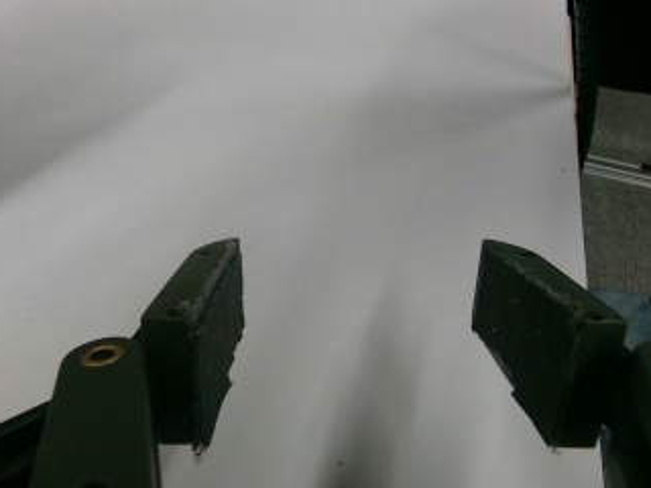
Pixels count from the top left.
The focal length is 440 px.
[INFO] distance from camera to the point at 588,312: 0.07 m.
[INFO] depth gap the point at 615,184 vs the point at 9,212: 1.02 m.
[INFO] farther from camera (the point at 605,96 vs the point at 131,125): The point at 605,96.
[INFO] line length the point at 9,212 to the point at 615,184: 1.40 m.
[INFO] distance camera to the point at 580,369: 0.07 m.
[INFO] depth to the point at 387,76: 0.28 m.
